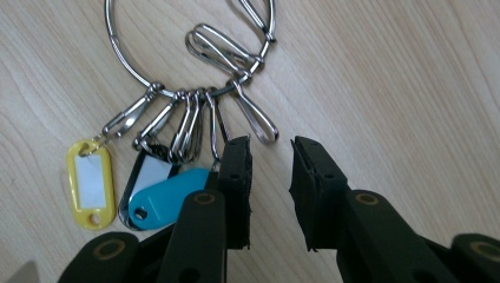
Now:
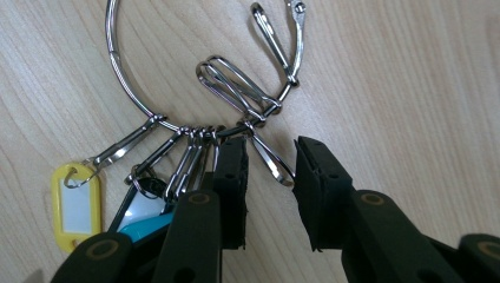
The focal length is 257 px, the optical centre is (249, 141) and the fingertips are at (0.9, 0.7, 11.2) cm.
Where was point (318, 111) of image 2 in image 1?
[299, 64]
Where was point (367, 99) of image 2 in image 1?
[341, 48]
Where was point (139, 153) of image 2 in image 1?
[142, 123]
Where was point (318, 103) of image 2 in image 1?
[297, 57]
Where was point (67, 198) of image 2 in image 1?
[82, 176]
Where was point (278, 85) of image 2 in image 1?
[259, 45]
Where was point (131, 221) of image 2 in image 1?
[142, 187]
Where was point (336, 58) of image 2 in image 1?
[306, 16]
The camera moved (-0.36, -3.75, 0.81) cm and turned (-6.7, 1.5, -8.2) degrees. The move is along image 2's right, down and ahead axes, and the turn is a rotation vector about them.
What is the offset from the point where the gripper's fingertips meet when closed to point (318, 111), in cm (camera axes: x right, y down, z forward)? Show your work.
In image 1: (299, 64)
Lens distortion: small
Corrected for the turn = (299, 64) rotated by (6.7, -1.5, 8.2) degrees = (307, 38)
Shift in y = 38 - 111 = -73 px
Pixels from centre = 38 - 141 = -103 px
Depth = (focal length × move down - pixels from centre × move ahead) / shift = (257 × (-3.75) - (-103) × 0.81) / (-73) = (-963.75 - (-83.43)) / (-73) = -880.32 / (-73) = 12.1 cm
Right of the camera = (x - centre x) × depth / focal length = (318 - 249) × 12.1 / 257 = 3.2 cm
Down from the camera = (y - centre y) × depth / focal length = (111 - 141) × 12.1 / 257 = -1.4 cm
From the fingertips = (right, down, depth) - fingertips = (3.2, -1.4, 12.1) - (0.9, 0.7, 11.2) = (2.3, -2.1, 0.9) cm
Between the fingers? maybe
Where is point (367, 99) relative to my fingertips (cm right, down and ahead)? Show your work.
In image 1: (341, 48)
Lens distortion: small
Corrected for the turn = (341, 48) rotated by (6.7, -1.5, 8.2) degrees = (353, 28)
Shift in y = 28 - 99 = -71 px
Pixels from centre = 28 - 141 = -113 px
Depth = (focal length × move down - pixels from centre × move ahead) / shift = (257 × (-3.75) - (-113) × 0.81) / (-71) = (-963.75 - (-91.53)) / (-71) = -872.22 / (-71) = 12.3 cm
Right of the camera = (x - centre x) × depth / focal length = (367 - 249) × 12.3 / 257 = 5.6 cm
Down from the camera = (y - centre y) × depth / focal length = (99 - 141) × 12.3 / 257 = -2.0 cm
From the fingertips = (right, down, depth) - fingertips = (5.6, -2.0, 12.3) - (0.9, 0.7, 11.2) = (4.7, -2.7, 1.1) cm
Between the fingers? no
